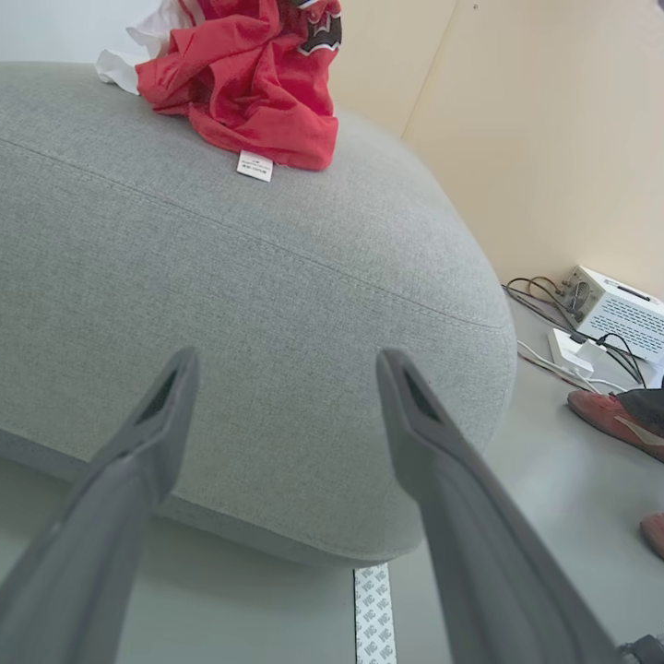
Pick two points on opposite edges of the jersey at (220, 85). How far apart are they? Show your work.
Real size: about 17.5 cm
Edge pixels: (116, 85), (327, 85)
Apparent size = 327 - 116 = 211 px
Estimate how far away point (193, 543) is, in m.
0.436
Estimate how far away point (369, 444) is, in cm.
31.2
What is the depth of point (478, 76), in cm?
117.4
